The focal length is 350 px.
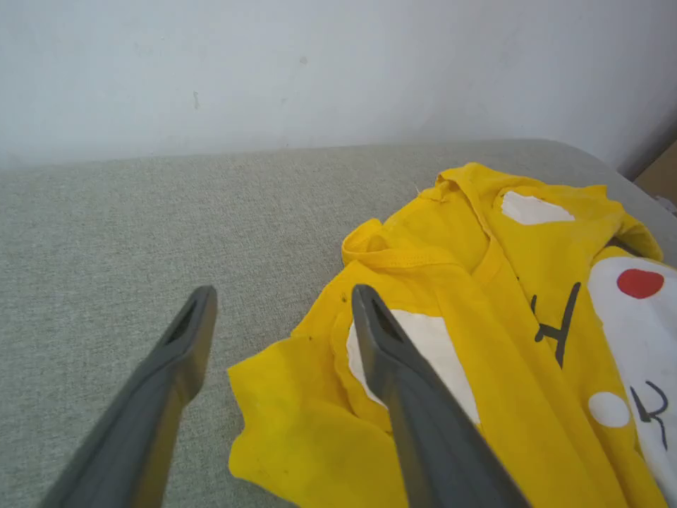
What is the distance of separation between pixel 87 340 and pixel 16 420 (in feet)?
0.140

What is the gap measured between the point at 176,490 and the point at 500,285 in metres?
0.208

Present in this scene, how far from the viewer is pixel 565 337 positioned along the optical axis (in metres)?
0.214

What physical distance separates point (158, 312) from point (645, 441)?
25.7 centimetres

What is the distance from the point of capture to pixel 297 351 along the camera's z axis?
162 mm

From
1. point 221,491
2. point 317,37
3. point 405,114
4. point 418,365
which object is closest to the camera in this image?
point 418,365

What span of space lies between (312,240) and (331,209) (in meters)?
0.043

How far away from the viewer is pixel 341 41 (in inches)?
15.78

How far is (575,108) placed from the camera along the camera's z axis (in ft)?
2.185

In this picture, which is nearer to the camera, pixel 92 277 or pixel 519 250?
pixel 92 277

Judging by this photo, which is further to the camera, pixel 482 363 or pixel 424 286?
pixel 424 286

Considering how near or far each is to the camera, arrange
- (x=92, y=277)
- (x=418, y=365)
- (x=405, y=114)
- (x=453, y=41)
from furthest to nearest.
(x=405, y=114)
(x=453, y=41)
(x=92, y=277)
(x=418, y=365)

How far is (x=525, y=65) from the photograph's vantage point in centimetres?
54.1

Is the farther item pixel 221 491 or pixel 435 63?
pixel 435 63

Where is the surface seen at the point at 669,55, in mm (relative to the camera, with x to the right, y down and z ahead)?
(599, -359, 657)

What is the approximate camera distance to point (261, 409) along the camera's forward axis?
0.460ft

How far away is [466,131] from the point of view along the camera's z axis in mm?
598

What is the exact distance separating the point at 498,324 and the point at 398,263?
63 mm

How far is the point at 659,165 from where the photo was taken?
2.659 ft

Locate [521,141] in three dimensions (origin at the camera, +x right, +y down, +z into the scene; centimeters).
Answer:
(24.9, -15.4, 50.5)

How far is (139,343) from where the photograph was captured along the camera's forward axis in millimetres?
170

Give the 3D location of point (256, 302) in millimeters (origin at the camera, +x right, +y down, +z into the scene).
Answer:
(-48, 29, 205)

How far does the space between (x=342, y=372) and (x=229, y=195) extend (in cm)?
16.9
